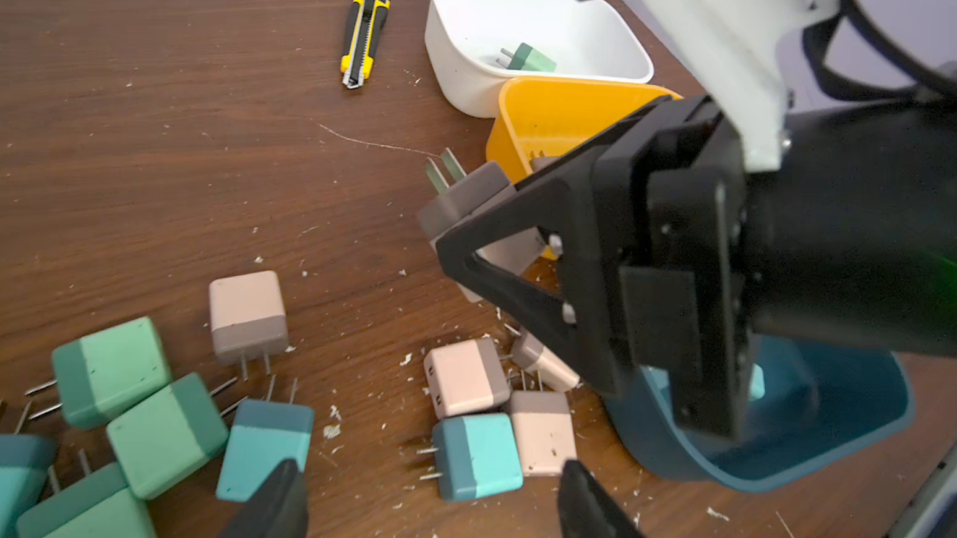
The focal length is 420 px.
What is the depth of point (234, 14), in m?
0.424
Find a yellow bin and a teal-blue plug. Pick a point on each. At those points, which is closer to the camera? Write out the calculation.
Yellow bin: at (555, 112), depth ≈ 42.3 cm
Teal-blue plug: at (274, 426), depth ≈ 22.4 cm
Depths: 22.4 < 42.3
Closer: teal-blue plug
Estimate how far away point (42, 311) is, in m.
0.246
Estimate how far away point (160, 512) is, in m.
0.215
